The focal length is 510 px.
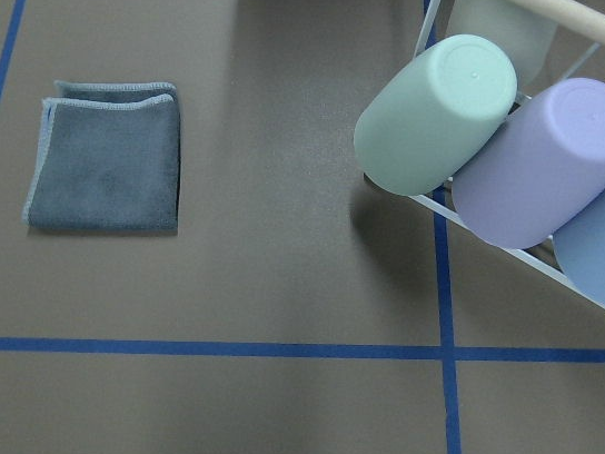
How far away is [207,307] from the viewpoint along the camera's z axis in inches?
16.01

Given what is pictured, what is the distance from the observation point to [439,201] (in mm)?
427

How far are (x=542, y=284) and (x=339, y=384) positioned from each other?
17.7cm

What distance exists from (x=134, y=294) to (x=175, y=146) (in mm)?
126

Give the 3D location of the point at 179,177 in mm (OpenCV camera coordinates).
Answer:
(-106, -43, 441)

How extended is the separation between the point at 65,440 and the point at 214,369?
4.69 inches

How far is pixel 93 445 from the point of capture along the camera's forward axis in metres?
0.378

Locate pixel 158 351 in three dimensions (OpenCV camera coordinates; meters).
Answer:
(-0.111, 0.096, 0.398)

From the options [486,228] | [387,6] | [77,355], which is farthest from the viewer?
[387,6]

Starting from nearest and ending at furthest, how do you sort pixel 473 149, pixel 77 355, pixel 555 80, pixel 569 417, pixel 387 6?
pixel 473 149
pixel 569 417
pixel 77 355
pixel 555 80
pixel 387 6

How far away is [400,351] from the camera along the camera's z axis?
392 mm

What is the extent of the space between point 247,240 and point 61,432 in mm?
198

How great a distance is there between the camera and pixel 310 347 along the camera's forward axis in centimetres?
39.5

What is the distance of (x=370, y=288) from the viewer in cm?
40.8

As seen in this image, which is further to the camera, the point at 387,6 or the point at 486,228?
the point at 387,6

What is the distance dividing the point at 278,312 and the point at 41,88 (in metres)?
0.303

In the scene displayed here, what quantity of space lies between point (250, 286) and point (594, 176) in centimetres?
25.1

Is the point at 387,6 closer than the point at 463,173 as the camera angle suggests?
No

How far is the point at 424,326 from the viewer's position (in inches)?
15.65

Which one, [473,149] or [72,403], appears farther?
[72,403]

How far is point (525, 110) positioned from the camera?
287 mm

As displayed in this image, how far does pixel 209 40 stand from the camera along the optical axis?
1.588 feet

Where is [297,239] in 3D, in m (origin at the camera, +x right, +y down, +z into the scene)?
(-0.004, 0.010, 0.422)
